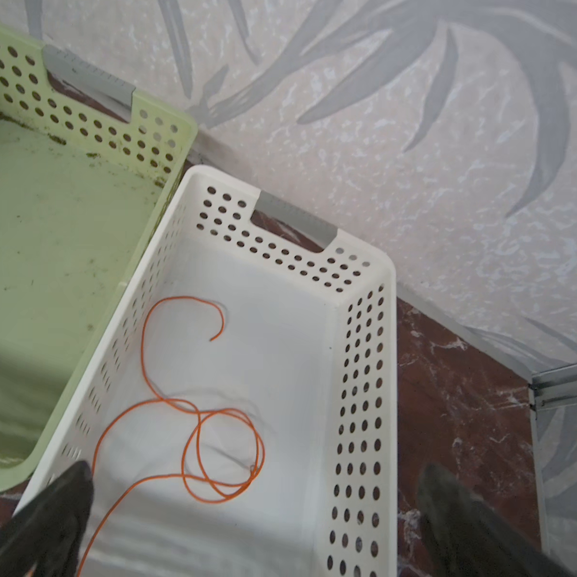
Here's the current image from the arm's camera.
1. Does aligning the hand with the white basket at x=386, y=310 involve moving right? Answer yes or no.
Yes.
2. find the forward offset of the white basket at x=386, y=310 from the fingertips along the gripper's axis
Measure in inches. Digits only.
7.5
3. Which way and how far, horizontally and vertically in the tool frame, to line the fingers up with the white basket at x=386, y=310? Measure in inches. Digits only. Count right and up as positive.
[4.6, -2.2]
